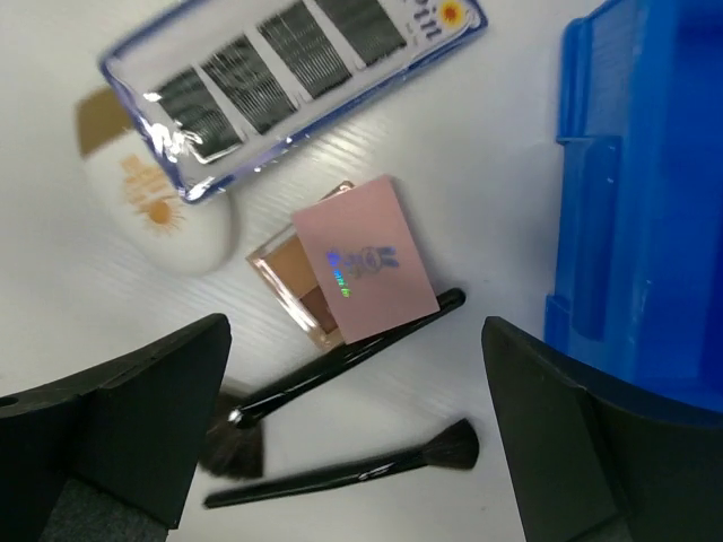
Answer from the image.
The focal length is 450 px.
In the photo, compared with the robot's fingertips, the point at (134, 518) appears lower.
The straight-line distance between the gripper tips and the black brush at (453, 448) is 14.6 cm.
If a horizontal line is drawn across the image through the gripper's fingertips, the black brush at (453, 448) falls below it.
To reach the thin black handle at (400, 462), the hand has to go right.
